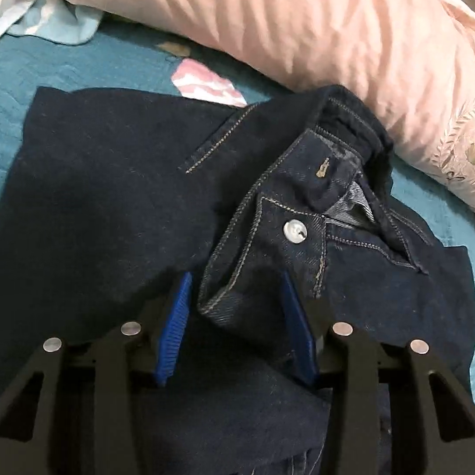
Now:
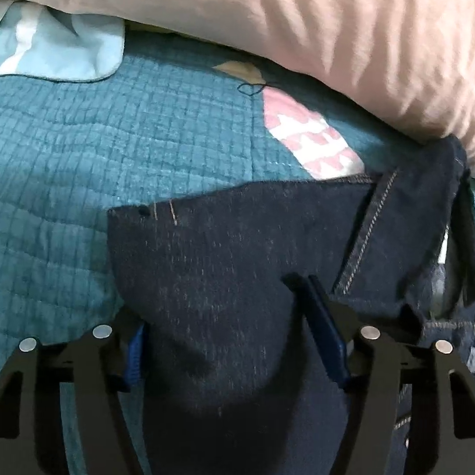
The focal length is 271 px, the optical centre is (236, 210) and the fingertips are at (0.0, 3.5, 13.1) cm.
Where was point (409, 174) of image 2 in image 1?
[273, 104]
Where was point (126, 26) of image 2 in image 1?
[107, 16]
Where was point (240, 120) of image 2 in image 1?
[156, 74]
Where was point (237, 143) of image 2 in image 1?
[145, 85]
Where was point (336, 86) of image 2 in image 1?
[231, 54]
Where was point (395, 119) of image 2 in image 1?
[290, 81]
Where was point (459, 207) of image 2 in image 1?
[375, 174]
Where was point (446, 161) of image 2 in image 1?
[314, 95]
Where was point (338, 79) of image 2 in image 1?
[227, 46]
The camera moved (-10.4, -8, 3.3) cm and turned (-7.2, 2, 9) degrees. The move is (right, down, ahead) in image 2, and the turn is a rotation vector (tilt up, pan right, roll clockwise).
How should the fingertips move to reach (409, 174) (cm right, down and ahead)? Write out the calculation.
In image 1: (273, 104)
Lens distortion: too large to triangulate
Depth ≈ 14.3 cm
Right of the camera ≈ 10.8 cm
Down from the camera ≈ -2.3 cm
From the fingertips = (right, down, depth) - fingertips = (10.8, -2.3, 14.3) - (0.0, 3.5, 13.1) = (10.8, -5.8, 1.2) cm
Between the fingers? no
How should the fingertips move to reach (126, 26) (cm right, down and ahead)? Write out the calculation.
In image 1: (107, 16)
Lens distortion: too large to triangulate
Depth ≈ 15.0 cm
Right of the camera ≈ -8.0 cm
Down from the camera ≈ -13.4 cm
From the fingertips = (right, down, depth) - fingertips = (-8.0, -13.4, 15.0) - (0.0, 3.5, 13.1) = (-8.0, -16.9, 1.9) cm
Between the fingers? no
